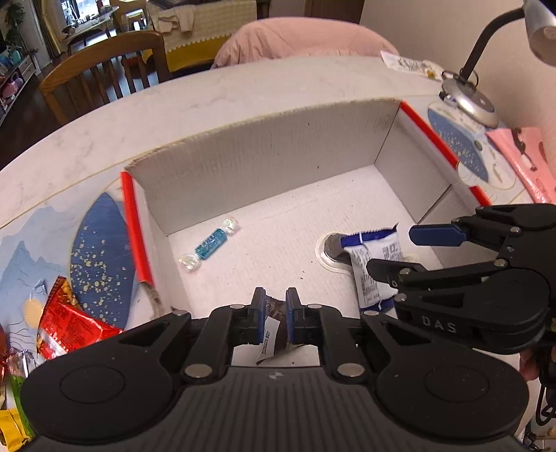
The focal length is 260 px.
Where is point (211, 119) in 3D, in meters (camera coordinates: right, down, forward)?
(-0.095, -0.166, 0.350)

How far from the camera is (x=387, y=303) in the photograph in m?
0.226

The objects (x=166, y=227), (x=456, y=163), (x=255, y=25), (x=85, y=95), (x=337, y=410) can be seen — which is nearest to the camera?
(x=337, y=410)

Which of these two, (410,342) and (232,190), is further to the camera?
(232,190)

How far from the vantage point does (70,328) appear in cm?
17.7

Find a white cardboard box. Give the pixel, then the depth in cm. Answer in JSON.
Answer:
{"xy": [278, 163], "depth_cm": 24.6}

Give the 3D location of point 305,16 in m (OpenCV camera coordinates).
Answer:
(0.238, -1.714, 1.533)

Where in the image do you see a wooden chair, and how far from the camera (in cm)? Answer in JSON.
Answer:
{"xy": [104, 70], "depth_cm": 59.3}

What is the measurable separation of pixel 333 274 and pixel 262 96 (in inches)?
11.93

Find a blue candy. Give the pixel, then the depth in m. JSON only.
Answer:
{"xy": [209, 248], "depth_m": 0.247}

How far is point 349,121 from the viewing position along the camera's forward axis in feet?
0.771

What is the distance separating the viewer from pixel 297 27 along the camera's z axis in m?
0.528

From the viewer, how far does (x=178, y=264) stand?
0.245 metres

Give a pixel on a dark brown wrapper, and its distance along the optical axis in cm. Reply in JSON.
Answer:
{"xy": [280, 330], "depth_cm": 20.1}

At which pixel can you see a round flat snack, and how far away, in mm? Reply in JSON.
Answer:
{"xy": [332, 249], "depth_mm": 258}

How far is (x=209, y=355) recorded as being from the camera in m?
0.067

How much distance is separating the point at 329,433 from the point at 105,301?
265 mm

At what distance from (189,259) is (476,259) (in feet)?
0.945

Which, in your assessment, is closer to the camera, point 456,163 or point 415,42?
point 456,163

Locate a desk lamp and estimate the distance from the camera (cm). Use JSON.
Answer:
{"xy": [469, 101], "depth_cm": 42.4}

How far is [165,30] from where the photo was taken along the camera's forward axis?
115.5 centimetres

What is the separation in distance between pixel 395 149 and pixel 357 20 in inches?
94.17

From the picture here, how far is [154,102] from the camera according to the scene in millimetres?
371
